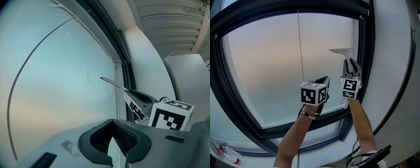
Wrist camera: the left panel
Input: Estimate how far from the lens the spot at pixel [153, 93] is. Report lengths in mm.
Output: Around 309 millimeters
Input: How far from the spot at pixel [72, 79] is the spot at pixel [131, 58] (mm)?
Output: Around 528 millimeters
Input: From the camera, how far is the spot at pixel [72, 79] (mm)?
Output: Around 147 millimeters
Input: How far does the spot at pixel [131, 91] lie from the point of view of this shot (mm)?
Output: Around 207 millimeters
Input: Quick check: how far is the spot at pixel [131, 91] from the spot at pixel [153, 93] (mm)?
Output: Around 236 millimeters
